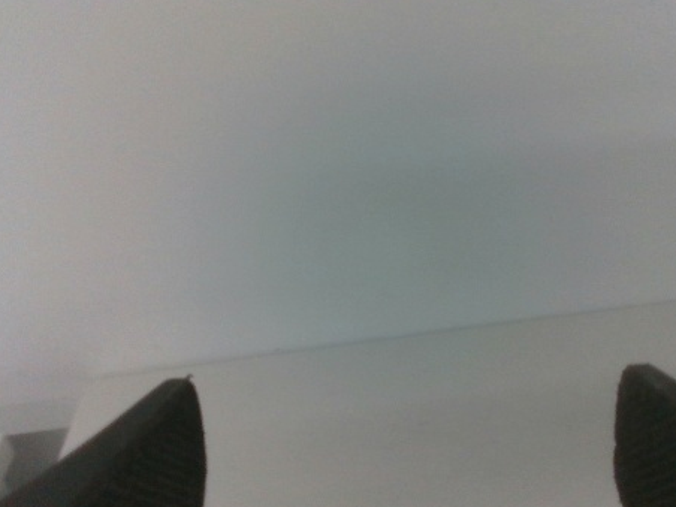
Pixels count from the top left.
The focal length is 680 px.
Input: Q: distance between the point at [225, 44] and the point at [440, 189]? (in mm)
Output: About 214mm, straight-line.
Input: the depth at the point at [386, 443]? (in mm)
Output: That's 550mm.
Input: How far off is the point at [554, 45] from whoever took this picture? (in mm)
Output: I'd estimate 533mm.
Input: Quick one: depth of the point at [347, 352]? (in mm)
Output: 666mm from the camera.
